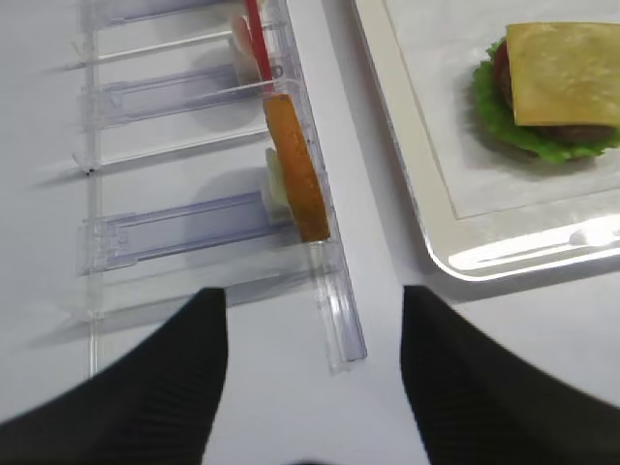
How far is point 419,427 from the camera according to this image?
104mm

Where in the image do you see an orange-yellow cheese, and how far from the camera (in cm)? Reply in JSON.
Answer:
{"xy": [567, 58], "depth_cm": 33.2}

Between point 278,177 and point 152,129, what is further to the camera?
point 152,129

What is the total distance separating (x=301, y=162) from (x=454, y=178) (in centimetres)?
14.5

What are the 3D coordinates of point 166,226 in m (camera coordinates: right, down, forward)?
(-0.108, 0.012, 0.355)

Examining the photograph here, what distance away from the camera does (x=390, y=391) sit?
0.30 meters

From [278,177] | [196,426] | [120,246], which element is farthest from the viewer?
[120,246]

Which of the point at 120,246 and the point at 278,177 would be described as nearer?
the point at 278,177

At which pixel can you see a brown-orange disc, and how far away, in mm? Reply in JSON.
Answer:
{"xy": [298, 178], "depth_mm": 260}

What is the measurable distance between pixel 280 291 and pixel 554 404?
27.1 centimetres

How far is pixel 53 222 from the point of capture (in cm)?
36.2

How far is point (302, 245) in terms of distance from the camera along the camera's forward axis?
1.120 ft

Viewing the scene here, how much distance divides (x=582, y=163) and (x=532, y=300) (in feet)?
0.37

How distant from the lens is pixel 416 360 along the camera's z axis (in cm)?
10.6

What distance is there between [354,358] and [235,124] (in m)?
0.20

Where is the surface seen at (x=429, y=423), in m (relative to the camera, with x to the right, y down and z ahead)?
(0.025, 0.044, 0.099)

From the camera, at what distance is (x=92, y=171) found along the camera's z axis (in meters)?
0.38

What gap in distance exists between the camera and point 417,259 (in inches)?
13.09

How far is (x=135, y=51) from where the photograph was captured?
0.42 metres
